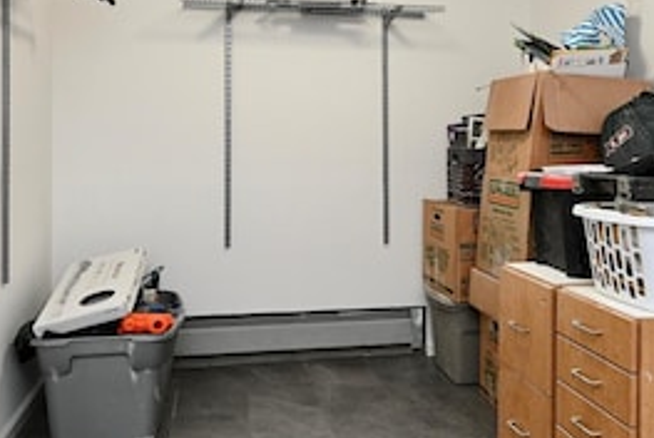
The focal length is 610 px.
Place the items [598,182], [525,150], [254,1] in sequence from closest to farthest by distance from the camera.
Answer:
[598,182]
[525,150]
[254,1]

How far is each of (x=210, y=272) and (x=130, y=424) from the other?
1.05m

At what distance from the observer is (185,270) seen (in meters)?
3.41

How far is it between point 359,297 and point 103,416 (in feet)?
5.05

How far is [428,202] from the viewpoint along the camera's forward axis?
3459 millimetres

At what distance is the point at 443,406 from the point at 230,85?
197 centimetres

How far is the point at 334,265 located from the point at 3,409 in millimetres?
1720

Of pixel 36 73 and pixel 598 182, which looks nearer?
pixel 598 182

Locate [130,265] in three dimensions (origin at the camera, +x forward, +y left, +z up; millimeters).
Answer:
(2867, 888, -190)

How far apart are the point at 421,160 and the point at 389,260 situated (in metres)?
0.61

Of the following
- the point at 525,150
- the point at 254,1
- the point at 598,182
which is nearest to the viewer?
the point at 598,182

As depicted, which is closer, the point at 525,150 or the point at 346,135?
the point at 525,150

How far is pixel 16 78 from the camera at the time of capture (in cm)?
256

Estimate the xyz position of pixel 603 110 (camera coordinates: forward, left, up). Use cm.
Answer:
(241, -112, 45)

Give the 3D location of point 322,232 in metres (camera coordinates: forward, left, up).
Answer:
(3.52, 0.02, -0.06)

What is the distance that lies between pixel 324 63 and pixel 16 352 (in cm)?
205

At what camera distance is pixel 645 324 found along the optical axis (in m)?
1.61

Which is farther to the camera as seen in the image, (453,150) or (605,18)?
(453,150)

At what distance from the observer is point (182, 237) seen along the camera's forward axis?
3400 mm

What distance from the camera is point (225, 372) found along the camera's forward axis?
134 inches

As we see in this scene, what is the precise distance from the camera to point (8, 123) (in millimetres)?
2449

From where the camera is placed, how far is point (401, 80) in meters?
3.48

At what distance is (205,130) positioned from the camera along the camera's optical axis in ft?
11.0
